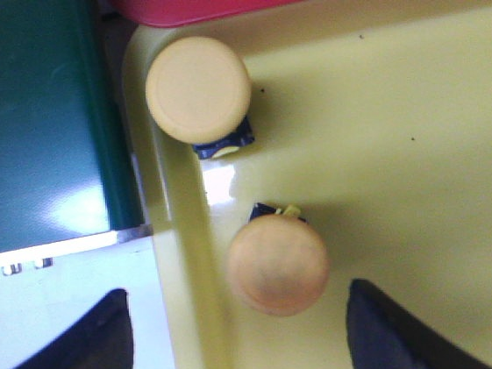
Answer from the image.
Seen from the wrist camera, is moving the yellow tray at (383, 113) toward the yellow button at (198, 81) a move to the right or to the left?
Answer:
left
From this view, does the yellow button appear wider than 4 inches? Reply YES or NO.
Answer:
NO
